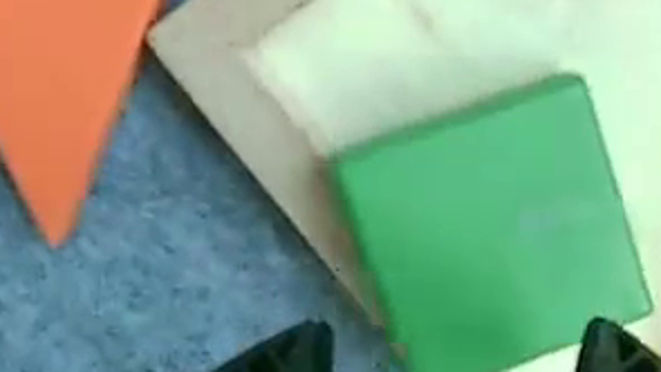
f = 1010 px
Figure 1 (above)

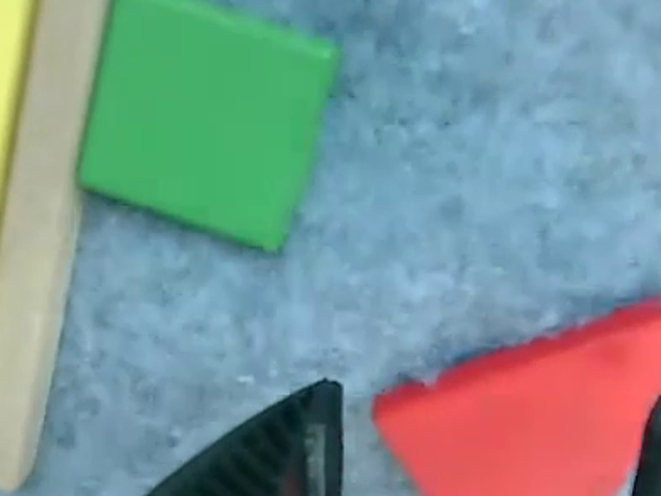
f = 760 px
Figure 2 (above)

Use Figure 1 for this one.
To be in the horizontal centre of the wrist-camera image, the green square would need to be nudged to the left.
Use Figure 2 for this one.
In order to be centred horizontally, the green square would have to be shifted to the right.
